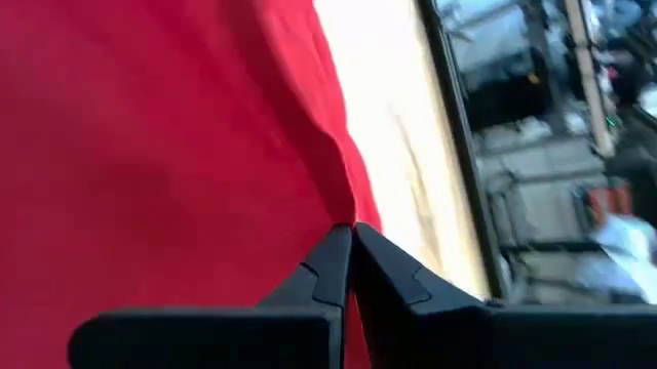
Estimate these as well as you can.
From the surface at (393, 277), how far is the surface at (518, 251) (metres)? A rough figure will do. About 2.9 m, straight-line.
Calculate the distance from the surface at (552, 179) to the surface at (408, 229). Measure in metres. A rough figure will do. Close to 3.0 m.
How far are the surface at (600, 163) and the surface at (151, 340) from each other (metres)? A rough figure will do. Approximately 3.1 m.
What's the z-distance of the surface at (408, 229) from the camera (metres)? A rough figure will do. 0.4 m, roughly.
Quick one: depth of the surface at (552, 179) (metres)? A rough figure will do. The surface at (552, 179) sits about 2.7 m away.
